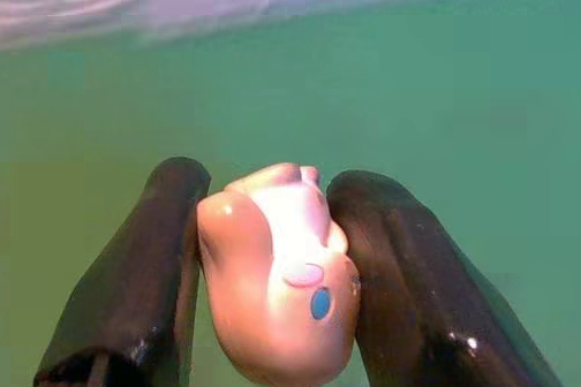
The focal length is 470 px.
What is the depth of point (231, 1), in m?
0.129
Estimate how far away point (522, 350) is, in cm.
5.8
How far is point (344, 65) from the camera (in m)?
0.134
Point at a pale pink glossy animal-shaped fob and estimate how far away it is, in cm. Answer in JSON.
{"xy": [279, 270], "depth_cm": 7.3}
